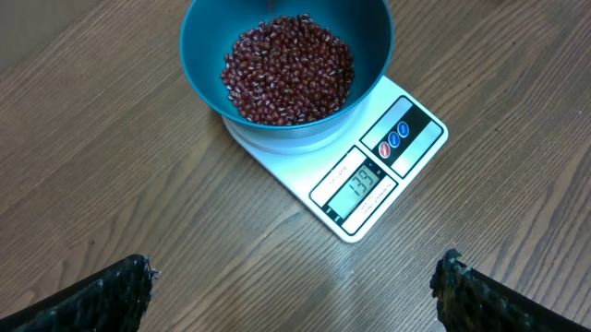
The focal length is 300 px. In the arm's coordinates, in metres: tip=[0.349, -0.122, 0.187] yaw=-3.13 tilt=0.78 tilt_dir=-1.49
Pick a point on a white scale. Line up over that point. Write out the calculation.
White scale: at (347, 169)
Going straight down, the gripper lands at: (310, 268)
Error right in the image ≈ 0.035 m
Error up in the image ≈ 0.088 m
Image right, in the arm's axes = (cos(yaw), sin(yaw)) = (cos(-3.13), sin(-3.13)) = (-1.000, -0.012)
Image up, in the arm's axes = (-sin(yaw), cos(yaw)) = (0.012, -1.000)
Move = error right * image right + error up * image up = 0.035 * (-1.000, -0.012) + 0.088 * (0.012, -1.000) = (-0.034, -0.088) m
New position = tip + move = (0.349, -0.122) + (-0.034, -0.088) = (0.315, -0.210) m
Length of the move = sqrt((-0.034)^2 + (-0.088)^2) = 0.094 m
Already lined up (within 0.02 m)? 0.094 >= 0.02, so no
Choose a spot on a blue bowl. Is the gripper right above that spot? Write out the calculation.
Blue bowl: at (357, 18)
Going straight down, the gripper lands at: (310, 268)
Error right in the image ≈ 0.047 m
Error up in the image ≈ 0.215 m
Image right, in the arm's axes = (cos(yaw), sin(yaw)) = (cos(-3.13), sin(-3.13)) = (-1.000, -0.012)
Image up, in the arm's axes = (-sin(yaw), cos(yaw)) = (0.012, -1.000)
Move = error right * image right + error up * image up = 0.047 * (-1.000, -0.012) + 0.215 * (0.012, -1.000) = (-0.044, -0.216) m
New position = tip + move = (0.349, -0.122) + (-0.044, -0.216) = (0.305, -0.338) m
Length of the move = sqrt((-0.044)^2 + (-0.216)^2) = 0.220 m
Lined up (within 0.02 m)? 0.220 >= 0.02, so no
